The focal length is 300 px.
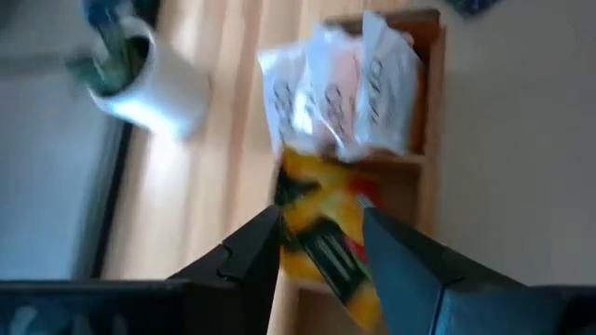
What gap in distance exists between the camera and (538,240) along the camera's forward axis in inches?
6.80

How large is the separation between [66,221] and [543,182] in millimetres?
438

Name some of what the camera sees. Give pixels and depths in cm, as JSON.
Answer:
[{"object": "yellow sachet", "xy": [321, 219], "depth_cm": 15.7}]

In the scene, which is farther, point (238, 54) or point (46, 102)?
point (46, 102)

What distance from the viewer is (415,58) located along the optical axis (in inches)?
6.80

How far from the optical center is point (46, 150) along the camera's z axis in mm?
388

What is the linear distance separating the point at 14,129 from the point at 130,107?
335mm

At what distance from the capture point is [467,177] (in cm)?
19.4

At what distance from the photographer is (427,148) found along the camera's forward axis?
6.37 inches

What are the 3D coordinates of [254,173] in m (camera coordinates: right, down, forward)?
(-0.038, 0.003, 0.255)

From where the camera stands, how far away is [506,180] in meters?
0.185

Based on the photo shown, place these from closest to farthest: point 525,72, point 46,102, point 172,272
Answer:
point 525,72
point 172,272
point 46,102

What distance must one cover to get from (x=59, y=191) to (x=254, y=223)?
380mm

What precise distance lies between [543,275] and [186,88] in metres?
0.288

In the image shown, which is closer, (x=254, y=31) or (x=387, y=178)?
(x=387, y=178)

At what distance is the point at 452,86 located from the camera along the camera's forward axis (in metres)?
0.209

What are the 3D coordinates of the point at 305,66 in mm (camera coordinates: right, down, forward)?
(3, -57, 167)

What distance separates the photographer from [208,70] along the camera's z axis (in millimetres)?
302
